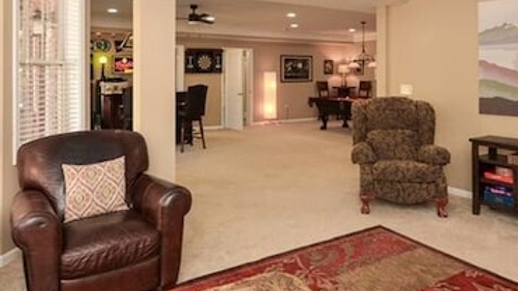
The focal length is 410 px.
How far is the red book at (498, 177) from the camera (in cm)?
392.2
